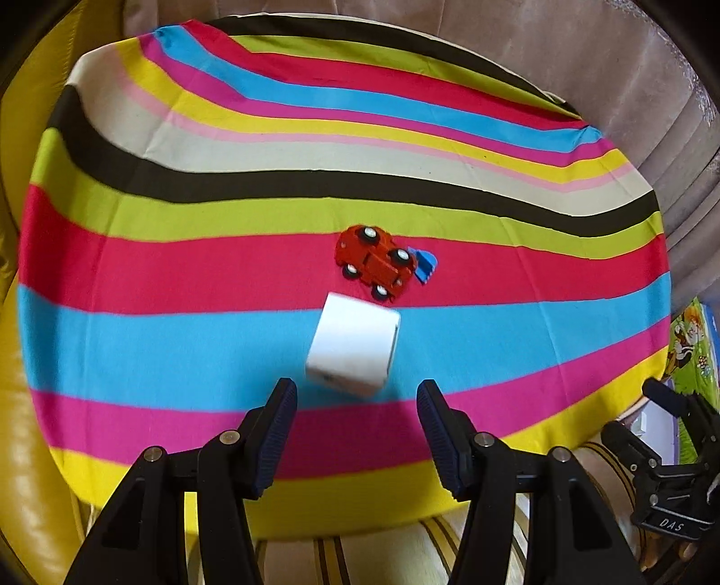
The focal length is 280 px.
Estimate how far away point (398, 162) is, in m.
0.273
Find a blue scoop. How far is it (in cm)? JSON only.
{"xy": [426, 265], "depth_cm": 19.5}
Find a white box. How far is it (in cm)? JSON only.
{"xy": [353, 344], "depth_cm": 13.1}
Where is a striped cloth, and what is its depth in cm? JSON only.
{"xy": [180, 329], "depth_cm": 15.5}
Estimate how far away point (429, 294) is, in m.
0.202
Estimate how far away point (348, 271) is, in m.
0.188
